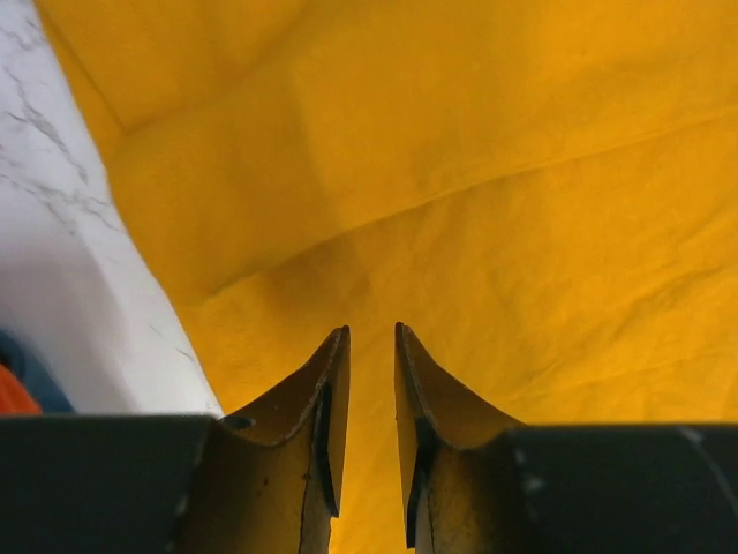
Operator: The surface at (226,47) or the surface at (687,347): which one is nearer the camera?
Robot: The surface at (226,47).
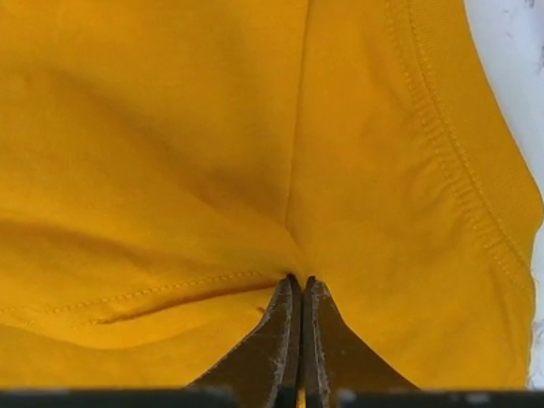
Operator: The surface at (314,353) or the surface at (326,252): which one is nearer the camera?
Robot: The surface at (314,353).
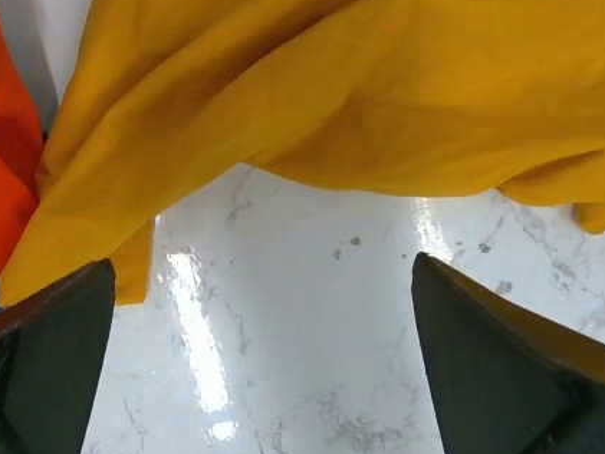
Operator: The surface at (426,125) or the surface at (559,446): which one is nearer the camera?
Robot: The surface at (559,446).
